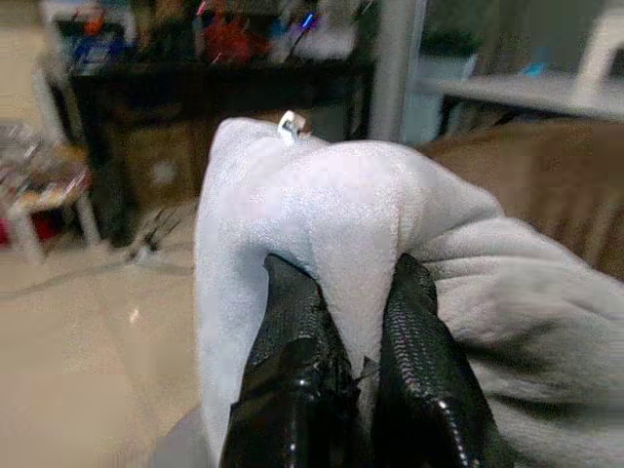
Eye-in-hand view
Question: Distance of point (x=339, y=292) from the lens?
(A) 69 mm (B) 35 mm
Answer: A

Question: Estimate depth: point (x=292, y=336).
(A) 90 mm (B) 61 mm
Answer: B

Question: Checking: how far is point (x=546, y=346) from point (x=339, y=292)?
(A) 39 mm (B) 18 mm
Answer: A

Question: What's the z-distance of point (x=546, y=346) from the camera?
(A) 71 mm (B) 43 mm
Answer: A

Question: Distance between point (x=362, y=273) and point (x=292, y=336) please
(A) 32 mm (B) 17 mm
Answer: B

